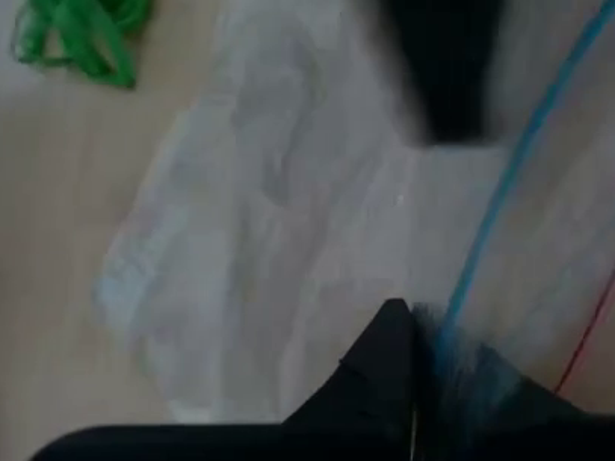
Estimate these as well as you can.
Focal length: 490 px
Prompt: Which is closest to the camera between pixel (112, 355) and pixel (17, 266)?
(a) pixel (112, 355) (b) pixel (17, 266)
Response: a

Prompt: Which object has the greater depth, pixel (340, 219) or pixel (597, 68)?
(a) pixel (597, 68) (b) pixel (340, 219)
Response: b

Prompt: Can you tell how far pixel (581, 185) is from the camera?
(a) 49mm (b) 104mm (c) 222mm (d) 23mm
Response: b

